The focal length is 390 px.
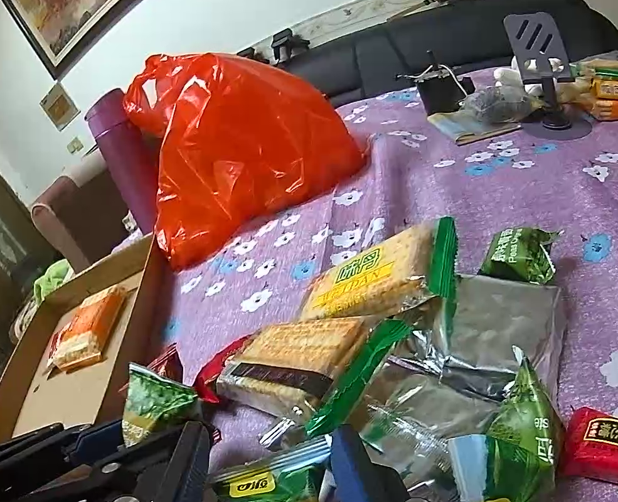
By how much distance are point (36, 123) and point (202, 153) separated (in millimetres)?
2861

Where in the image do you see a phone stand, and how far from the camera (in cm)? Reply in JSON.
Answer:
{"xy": [543, 68], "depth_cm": 31.3}

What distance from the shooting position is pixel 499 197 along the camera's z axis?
27.4 centimetres

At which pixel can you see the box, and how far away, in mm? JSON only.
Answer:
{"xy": [56, 404], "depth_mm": 292}

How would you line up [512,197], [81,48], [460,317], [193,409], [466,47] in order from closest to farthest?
[193,409], [460,317], [512,197], [466,47], [81,48]

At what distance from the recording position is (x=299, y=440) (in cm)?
15.2

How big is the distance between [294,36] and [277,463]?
5.792ft

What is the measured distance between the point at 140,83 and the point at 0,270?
3.215 meters

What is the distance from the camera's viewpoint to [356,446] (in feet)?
0.318

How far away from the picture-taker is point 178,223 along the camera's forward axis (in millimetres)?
398

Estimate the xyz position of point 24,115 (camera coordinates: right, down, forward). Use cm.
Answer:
(-210.2, -119.6, 225.4)

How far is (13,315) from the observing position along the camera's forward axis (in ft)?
8.427

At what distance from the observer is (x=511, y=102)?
1.193 feet

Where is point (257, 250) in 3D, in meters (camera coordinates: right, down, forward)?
(-0.048, -0.001, 0.364)

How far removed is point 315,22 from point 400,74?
513 millimetres

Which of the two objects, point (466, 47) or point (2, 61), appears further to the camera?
point (2, 61)

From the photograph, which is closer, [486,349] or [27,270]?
[486,349]

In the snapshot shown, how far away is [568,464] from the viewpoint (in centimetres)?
10.6

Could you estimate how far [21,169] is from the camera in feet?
8.697
